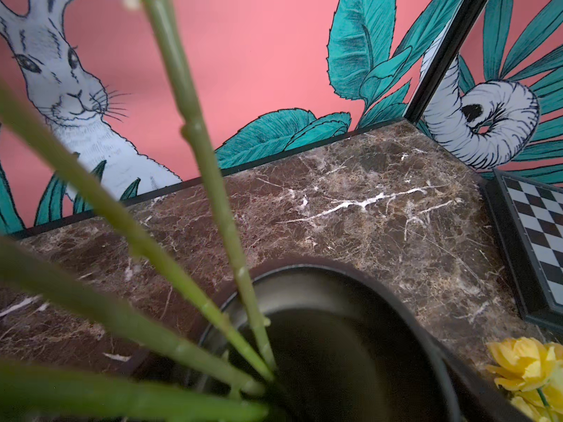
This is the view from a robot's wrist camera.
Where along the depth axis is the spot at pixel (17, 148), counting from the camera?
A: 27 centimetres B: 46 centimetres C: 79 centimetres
A: 27 centimetres
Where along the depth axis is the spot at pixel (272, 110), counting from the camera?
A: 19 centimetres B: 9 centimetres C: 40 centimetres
C: 40 centimetres
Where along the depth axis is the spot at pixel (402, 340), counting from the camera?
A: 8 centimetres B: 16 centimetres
A: 8 centimetres
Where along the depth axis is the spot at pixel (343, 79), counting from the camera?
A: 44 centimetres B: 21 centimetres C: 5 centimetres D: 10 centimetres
A: 44 centimetres
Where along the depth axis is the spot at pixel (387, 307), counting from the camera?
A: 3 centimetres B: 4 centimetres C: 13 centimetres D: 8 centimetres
D: 8 centimetres
